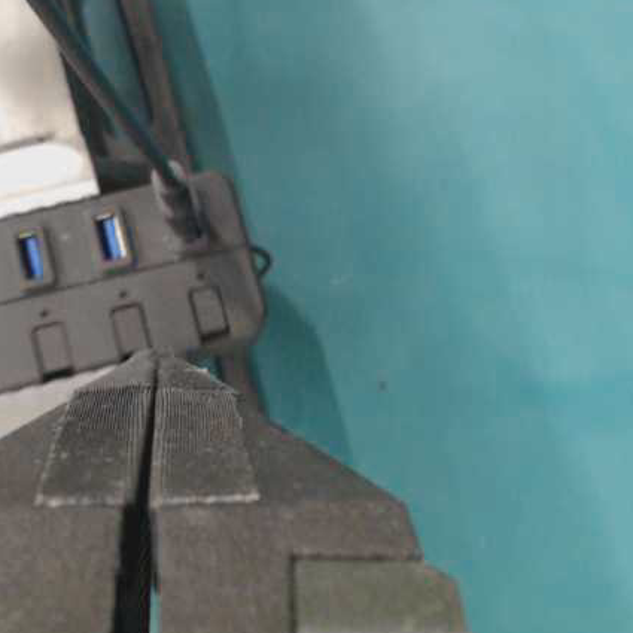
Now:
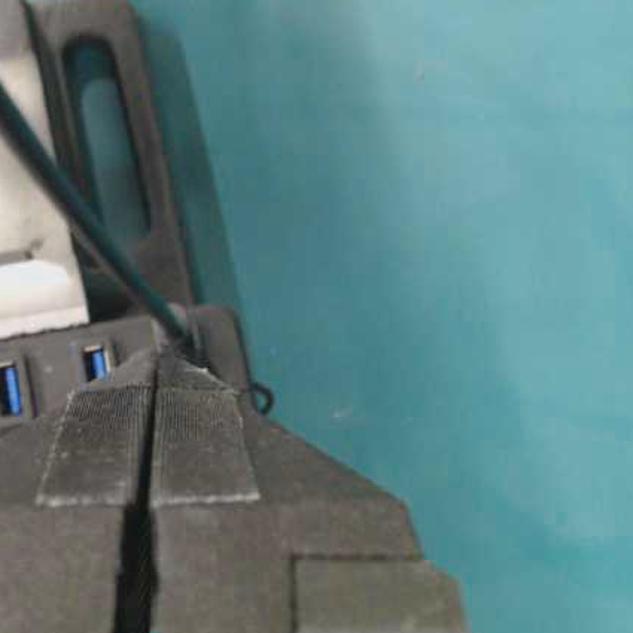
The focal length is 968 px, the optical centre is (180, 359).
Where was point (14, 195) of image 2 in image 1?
[26, 94]
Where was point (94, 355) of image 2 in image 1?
[105, 222]
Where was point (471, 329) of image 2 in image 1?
[455, 198]
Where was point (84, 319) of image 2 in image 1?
[94, 192]
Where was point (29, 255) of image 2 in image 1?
[42, 140]
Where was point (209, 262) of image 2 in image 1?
[209, 151]
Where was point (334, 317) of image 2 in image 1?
[327, 194]
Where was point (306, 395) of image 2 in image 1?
[304, 266]
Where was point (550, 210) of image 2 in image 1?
[525, 83]
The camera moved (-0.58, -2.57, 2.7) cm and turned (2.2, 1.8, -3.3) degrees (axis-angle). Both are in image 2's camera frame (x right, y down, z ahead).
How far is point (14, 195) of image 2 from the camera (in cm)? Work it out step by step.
In image 1: (26, 94)
Lens distortion: small
Without the rotation = (26, 94) rotated by (-2.2, -1.8, 3.3) degrees = (11, 123)
Parallax in y = 123 - 195 = -72 px
Pixels from centre = 123 - 359 = -236 px
Depth = (focal length * move down - pixels from centre * move ahead) / parallax = (968 * (-2.57) - (-236) * 2.7) / (-72) = (-2487.76 - (-637.2)) / (-72) = -1850.56 / (-72) = 25.7 cm
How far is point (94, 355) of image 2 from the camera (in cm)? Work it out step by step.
In image 1: (105, 222)
Lens distortion: small
Without the rotation = (105, 222) rotated by (-2.2, -1.8, 3.3) degrees = (82, 254)
Parallax in y = 254 - 355 = -101 px
Pixels from centre = 254 - 359 = -105 px
Depth = (focal length * move down - pixels from centre * move ahead) / parallax = (968 * (-2.57) - (-105) * 2.7) / (-101) = (-2487.76 - (-283.5)) / (-101) = -2204.26 / (-101) = 21.8 cm
